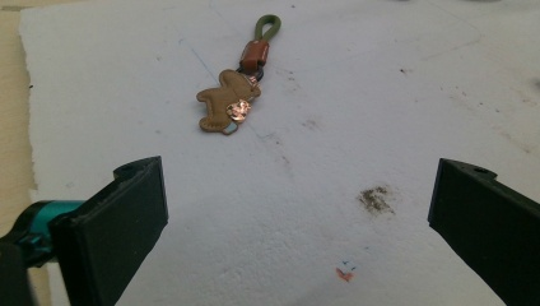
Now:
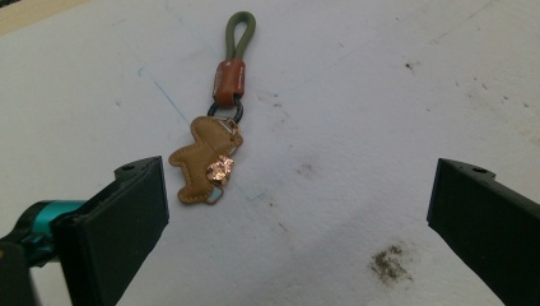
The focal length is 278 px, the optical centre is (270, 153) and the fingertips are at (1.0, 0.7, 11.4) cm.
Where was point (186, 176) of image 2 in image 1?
[209, 110]
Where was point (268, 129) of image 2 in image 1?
[281, 93]
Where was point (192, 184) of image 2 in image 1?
[213, 116]
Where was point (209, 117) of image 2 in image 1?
[235, 72]
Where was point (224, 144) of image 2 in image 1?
[245, 92]
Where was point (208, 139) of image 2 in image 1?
[232, 85]
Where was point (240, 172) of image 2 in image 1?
[254, 117]
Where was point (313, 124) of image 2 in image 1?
[320, 95]
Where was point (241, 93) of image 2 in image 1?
[263, 62]
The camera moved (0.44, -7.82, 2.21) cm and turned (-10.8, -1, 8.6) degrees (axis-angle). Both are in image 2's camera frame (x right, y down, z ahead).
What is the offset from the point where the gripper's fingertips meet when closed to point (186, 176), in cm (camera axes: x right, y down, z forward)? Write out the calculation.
Same point in image 1: (209, 110)
Lens distortion: small
With the camera's turn undone = (209, 110) rotated by (10.8, 1, -8.6) degrees = (201, 64)
Shift in y = 64 - 176 = -112 px
Pixels from centre = 64 - 153 = -89 px
Depth = (focal length * move down - pixels from centre * move ahead) / shift = (278 * (-7.82) - (-89) * 2.21) / (-112) = (-2173.96 - (-196.69)) / (-112) = -1977.27 / (-112) = 17.7 cm
Right of the camera = (x - centre x) * depth / focal length = (186 - 270) * 17.7 / 278 = -5.3 cm
Down from the camera = (y - centre y) * depth / focal length = (176 - 153) * 17.7 / 278 = 1.5 cm
From the fingertips = (right, down, depth) - fingertips = (-5.3, 1.5, 17.7) - (1.0, 0.7, 11.4) = (-6.3, 0.8, 6.3) cm
Would the fingertips close on that exact spot? no
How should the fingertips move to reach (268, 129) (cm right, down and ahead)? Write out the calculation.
Same point in image 1: (281, 93)
Lens distortion: small
With the camera's turn undone = (281, 93) rotated by (10.8, 1, -8.6) degrees = (273, 34)
Shift in y = 34 - 129 = -95 px
Pixels from centre = 34 - 153 = -119 px
Depth = (focal length * move down - pixels from centre * move ahead) / shift = (278 * (-7.82) - (-119) * 2.21) / (-95) = (-2173.96 - (-262.99)) / (-95) = -1910.97 / (-95) = 20.1 cm
Right of the camera = (x - centre x) * depth / focal length = (268 - 270) * 20.1 / 278 = -0.1 cm
Down from the camera = (y - centre y) * depth / focal length = (129 - 153) * 20.1 / 278 = -1.7 cm
From the fingertips = (right, down, depth) - fingertips = (-0.1, -1.7, 20.1) - (1.0, 0.7, 11.4) = (-1.1, -2.4, 8.7) cm
Would the fingertips close on that exact spot? no
